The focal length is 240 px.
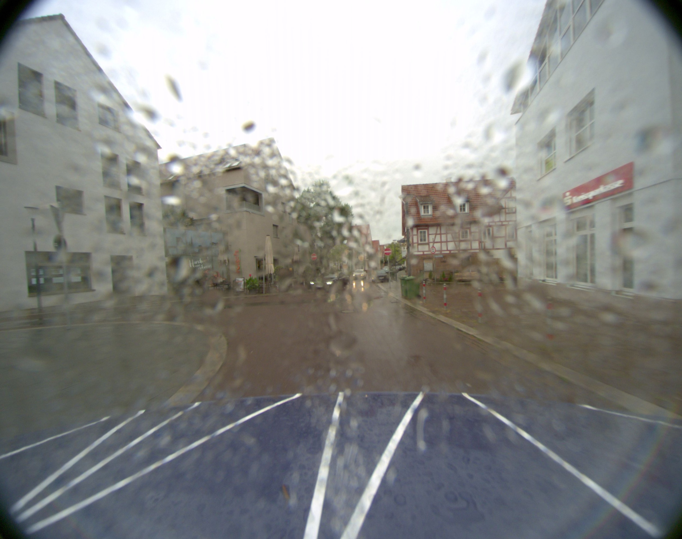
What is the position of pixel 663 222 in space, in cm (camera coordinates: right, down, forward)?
(708, -108, 527)

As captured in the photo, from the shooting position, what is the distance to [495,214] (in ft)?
77.1

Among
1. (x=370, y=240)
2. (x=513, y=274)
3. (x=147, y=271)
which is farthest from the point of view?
(x=370, y=240)

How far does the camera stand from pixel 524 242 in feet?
40.3

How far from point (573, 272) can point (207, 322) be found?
1309 cm

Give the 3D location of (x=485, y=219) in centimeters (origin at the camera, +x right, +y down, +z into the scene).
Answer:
(1410, -518, 2359)

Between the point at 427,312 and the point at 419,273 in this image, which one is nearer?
the point at 427,312

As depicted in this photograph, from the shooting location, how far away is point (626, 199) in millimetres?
6254

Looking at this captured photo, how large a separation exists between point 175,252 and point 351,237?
45348mm

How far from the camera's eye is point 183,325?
759cm

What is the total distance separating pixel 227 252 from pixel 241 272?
92.6 inches

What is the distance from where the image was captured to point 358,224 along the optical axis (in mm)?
75498

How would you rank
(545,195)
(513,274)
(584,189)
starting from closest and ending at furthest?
1. (584,189)
2. (545,195)
3. (513,274)

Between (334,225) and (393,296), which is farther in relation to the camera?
(334,225)

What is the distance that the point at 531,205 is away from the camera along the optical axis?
11337 millimetres

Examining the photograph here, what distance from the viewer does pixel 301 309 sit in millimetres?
10350

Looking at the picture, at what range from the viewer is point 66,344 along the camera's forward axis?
5.76 metres

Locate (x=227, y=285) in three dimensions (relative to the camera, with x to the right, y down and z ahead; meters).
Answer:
(-10.39, 1.17, 21.65)

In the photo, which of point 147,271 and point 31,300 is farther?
point 147,271

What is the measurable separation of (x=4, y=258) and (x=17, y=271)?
71cm

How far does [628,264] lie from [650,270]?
1.27 metres

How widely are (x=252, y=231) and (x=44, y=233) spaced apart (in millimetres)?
12565

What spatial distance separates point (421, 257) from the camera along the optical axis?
76.8 feet
